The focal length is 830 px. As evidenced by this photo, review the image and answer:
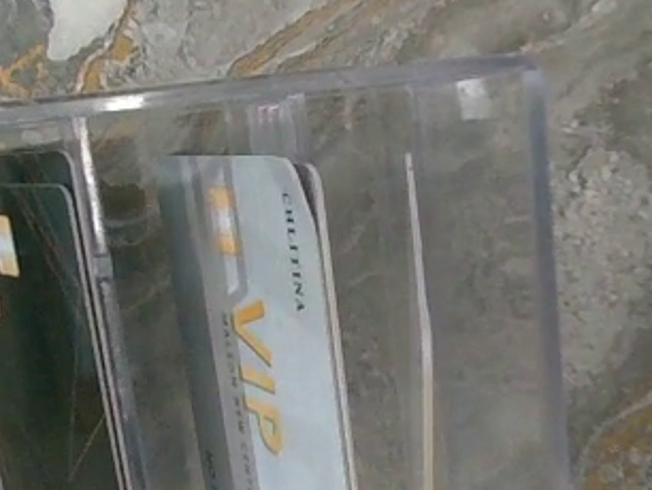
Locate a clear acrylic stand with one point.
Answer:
[538,263]

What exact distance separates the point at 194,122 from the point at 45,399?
0.200 feet

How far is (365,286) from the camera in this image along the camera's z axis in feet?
0.594

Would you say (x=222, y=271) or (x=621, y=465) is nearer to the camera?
(x=222, y=271)

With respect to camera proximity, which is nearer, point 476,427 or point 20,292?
point 20,292

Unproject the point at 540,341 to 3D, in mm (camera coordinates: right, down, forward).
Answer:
(48, 22, 182)

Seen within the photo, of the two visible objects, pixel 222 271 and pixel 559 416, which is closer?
pixel 222 271

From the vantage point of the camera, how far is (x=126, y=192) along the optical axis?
17.8cm

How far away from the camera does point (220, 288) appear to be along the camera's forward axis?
0.146m

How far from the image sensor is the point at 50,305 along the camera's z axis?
0.480 feet

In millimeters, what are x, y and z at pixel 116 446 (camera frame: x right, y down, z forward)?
(-34, 33, 141)

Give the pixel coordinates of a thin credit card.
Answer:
[427, 412]

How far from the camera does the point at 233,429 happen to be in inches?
6.02

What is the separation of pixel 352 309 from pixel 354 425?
26 mm

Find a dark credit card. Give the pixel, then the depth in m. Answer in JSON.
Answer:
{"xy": [47, 390], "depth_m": 0.154}

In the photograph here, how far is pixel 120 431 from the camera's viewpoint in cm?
14.0

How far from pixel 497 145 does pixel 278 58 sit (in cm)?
4.9

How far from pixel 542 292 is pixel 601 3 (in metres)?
0.063

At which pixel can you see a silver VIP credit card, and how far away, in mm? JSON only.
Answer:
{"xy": [271, 348], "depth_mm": 134}

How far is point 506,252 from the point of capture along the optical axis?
17.8 cm

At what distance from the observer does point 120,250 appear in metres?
0.180
